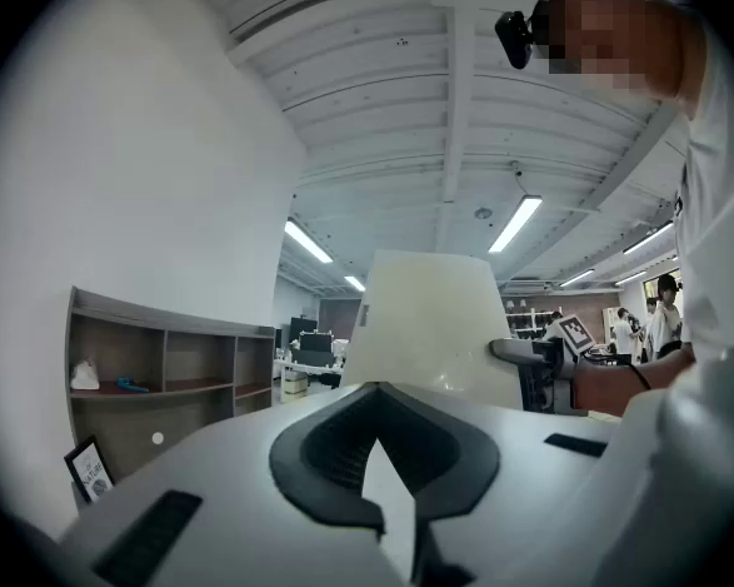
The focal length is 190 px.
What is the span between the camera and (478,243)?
10.036ft

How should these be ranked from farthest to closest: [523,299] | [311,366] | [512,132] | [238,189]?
1. [523,299]
2. [311,366]
3. [512,132]
4. [238,189]

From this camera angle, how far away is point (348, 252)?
12.210ft

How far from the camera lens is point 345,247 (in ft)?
11.567

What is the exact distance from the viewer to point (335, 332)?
498.9cm

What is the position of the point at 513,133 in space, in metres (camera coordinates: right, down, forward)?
(1.262, -1.389, 1.057)

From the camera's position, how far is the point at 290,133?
47.15 inches

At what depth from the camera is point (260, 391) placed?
0.852 m

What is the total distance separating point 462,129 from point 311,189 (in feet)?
5.570

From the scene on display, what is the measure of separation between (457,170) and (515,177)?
858 mm

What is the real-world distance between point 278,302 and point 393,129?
4.283 metres

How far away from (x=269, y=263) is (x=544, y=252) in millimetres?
4332

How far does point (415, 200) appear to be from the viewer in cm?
216.7

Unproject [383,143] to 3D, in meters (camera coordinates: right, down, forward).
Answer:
(0.137, -1.354, 1.418)

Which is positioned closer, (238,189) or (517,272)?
(238,189)

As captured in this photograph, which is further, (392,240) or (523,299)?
(523,299)

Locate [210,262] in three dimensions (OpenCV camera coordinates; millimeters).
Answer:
(-719, -138, 723)

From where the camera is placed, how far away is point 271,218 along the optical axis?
3.684 ft

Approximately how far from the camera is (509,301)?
4.712m

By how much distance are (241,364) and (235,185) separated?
37.68 inches

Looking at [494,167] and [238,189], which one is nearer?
[238,189]

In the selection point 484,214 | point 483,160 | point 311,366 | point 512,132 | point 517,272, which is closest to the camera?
point 512,132

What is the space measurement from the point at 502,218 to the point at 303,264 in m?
3.869
